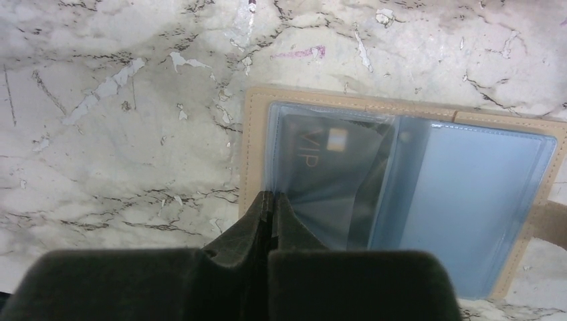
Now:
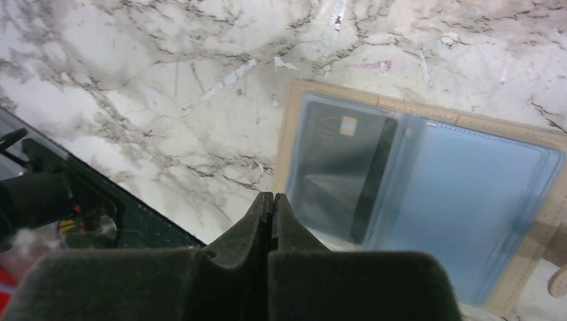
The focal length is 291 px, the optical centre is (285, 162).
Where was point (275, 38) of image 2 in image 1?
[168, 27]
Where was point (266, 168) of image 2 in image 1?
[186, 200]
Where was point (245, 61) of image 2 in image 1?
[127, 62]
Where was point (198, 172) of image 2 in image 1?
[83, 226]
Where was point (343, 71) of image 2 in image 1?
[268, 64]
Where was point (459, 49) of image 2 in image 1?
[395, 28]
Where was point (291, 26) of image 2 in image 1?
[187, 9]
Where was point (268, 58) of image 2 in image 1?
[161, 55]
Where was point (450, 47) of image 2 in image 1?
[385, 25]
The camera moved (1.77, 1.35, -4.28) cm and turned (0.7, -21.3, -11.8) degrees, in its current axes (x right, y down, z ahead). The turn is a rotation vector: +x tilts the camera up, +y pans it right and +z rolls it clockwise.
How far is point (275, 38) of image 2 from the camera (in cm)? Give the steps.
Same point in image 1: (168, 27)
Lens distortion: small
With the camera's turn undone = (168, 27) rotated by (-0.7, 21.3, 11.8) degrees = (309, 30)
Parallax in x = 309 − 275 = 34 px
Pixels from centre = 309 − 285 = 24 px
Depth = (focal length × move right − pixels from centre × move ahead) / parallax = (291 × 1.77 − 24 × (-4.28)) / 34 = (515.07 − (-102.72)) / 34 = 617.79 / 34 = 18.2 cm
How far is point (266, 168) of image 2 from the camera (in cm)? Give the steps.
Same point in image 1: (186, 200)
Lens distortion: small
With the camera's turn undone = (186, 200) rotated by (-0.7, 21.3, 11.8) degrees = (291, 192)
Parallax in x = 291 − 266 = 25 px
Pixels from centre = 291 − 285 = 6 px
Depth = (focal length × move right − pixels from centre × move ahead) / parallax = (291 × 1.77 − 6 × (-4.28)) / 25 = (515.07 − (-25.68)) / 25 = 540.75 / 25 = 21.6 cm
